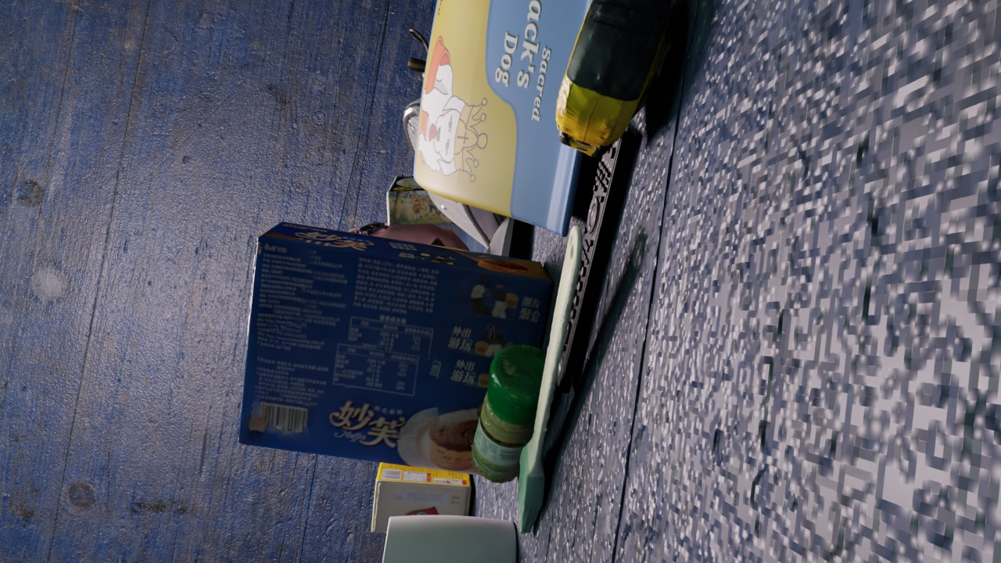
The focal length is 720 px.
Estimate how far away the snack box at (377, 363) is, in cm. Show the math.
Edges: (252, 298), (543, 342)
Physical size: about 21.9 cm
Apparent size = sqrt((543 - 252)^2 + (342 - 298)^2) = 294 px
Depth = focal length * physical size / apparent size = 720 * 21.9 / 294 = 53.6 cm
